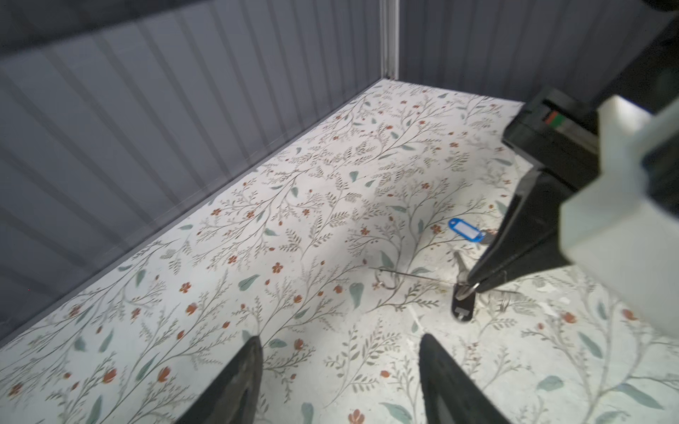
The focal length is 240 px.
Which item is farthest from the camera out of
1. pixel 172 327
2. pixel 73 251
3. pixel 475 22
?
pixel 475 22

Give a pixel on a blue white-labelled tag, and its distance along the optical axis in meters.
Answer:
[465, 230], 0.346 meters

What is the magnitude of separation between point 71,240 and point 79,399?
0.235 metres

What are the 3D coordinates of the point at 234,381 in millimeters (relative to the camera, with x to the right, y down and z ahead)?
(-31, 47, 70)

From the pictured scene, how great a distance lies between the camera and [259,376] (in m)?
0.093

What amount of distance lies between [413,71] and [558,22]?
1.129 ft

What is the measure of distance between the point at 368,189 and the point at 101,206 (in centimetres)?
45.6

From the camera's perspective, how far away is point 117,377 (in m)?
0.291

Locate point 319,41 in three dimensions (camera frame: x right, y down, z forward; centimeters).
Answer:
(-4.8, -38.4, 57.4)

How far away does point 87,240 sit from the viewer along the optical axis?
1.326ft

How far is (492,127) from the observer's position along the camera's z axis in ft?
1.621

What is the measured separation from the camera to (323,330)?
0.943 feet

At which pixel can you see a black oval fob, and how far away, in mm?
(462, 307), 272 mm

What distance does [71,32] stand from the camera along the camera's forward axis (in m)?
0.308

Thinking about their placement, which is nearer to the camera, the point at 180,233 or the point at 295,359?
the point at 295,359

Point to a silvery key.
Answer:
[461, 264]

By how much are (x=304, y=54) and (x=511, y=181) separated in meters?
0.499

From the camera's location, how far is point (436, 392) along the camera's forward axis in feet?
0.257

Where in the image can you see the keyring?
[411,275]

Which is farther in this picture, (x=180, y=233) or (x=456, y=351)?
(x=180, y=233)

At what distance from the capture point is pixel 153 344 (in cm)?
31.0
